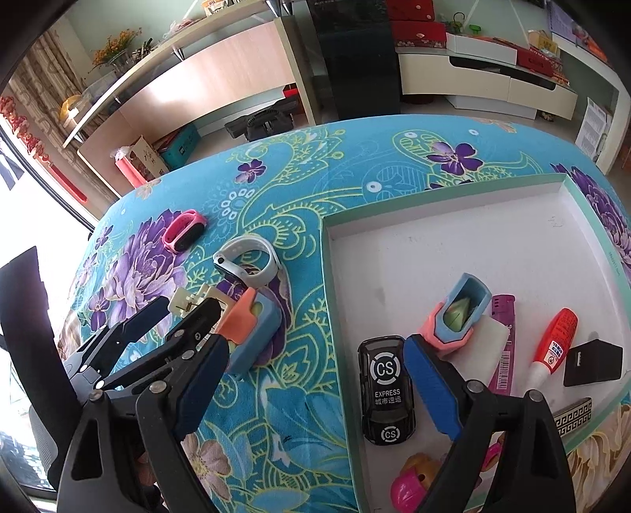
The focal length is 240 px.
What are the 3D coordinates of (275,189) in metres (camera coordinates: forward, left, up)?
(0.254, 0.043, 0.091)

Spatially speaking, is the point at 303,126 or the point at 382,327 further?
the point at 303,126

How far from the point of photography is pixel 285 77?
0.956 m

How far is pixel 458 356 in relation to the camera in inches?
4.14

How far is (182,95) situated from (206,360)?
1.540 metres

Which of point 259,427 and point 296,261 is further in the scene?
point 296,261

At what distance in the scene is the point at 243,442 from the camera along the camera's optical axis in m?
0.146

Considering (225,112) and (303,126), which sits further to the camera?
(225,112)

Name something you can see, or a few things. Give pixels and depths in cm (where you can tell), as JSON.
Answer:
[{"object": "black box", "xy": [593, 363]}, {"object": "purple lighter", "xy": [506, 355], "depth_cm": 11.6}, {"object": "teal tray", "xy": [327, 276], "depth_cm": 16.6}, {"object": "red glue bottle", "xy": [552, 343]}, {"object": "clip", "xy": [189, 300], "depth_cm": 17.2}, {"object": "black toy car", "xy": [388, 390], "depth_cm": 11.8}]

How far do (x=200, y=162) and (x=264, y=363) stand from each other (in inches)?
13.66

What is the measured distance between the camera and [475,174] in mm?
199

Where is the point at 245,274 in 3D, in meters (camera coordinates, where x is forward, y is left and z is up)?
(0.188, 0.055, -0.002)

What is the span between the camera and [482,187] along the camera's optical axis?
0.542 feet

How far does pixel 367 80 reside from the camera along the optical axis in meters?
0.824

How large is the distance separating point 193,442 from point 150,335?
0.408ft

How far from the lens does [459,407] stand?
6.0 centimetres

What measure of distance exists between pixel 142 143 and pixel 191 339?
144.4cm

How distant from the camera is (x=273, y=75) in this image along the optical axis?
93.7cm
